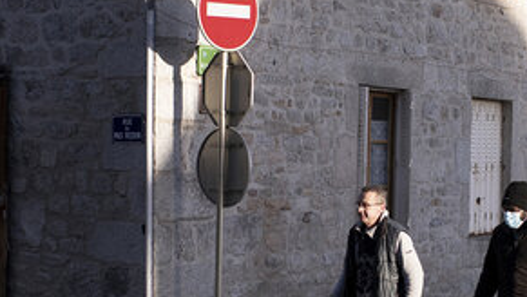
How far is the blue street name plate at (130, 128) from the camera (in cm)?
1060.9
